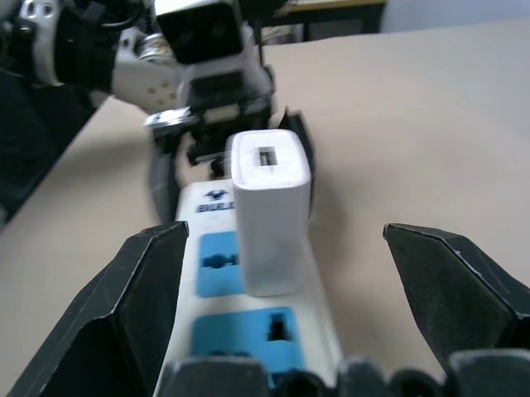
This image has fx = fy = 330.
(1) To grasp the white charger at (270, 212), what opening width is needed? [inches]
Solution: 1
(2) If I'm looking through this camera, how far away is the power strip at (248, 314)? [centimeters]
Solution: 11
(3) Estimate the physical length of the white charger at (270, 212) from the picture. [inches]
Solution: 2
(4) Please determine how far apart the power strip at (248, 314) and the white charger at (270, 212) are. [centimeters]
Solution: 4
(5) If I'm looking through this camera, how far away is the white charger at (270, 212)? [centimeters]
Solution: 10
